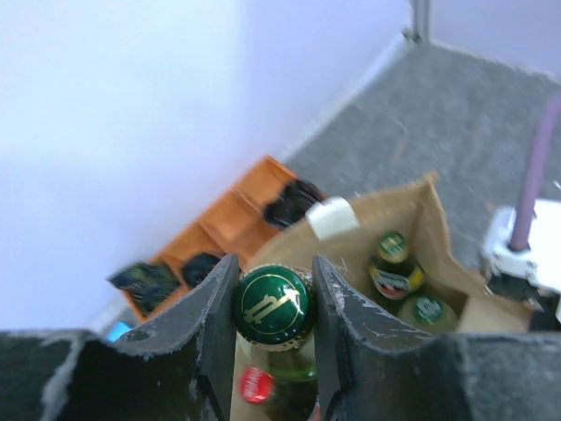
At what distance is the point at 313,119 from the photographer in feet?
2.336

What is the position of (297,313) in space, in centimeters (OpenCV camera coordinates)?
(0.4, 2.5, 8.6)

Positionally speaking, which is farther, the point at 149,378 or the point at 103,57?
the point at 103,57

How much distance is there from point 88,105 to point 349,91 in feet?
1.606

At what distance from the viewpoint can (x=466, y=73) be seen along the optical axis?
674 millimetres

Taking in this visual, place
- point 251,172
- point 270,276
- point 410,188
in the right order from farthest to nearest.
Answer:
point 251,172 > point 410,188 > point 270,276

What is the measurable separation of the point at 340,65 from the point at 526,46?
1.087 ft

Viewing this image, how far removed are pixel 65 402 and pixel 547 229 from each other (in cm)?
22.4

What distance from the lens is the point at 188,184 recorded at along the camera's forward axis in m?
0.593

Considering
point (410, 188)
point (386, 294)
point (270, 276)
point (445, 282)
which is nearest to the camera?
point (270, 276)

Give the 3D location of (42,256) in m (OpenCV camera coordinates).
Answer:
(-0.335, 0.065, 0.503)

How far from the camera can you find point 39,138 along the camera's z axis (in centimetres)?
42.0

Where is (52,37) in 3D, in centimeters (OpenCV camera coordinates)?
(-24.0, -18.2, 37.7)

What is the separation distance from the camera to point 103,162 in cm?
48.5

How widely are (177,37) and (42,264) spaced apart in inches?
14.40

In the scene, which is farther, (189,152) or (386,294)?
(189,152)

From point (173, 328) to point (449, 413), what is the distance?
0.059m

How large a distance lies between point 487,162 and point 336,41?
13.03 inches

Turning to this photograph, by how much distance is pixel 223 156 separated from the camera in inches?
23.98

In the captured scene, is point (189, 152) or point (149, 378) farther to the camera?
point (189, 152)

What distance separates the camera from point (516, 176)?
0.544m

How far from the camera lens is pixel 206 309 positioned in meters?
0.087

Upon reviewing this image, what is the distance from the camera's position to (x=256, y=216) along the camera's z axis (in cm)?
59.7
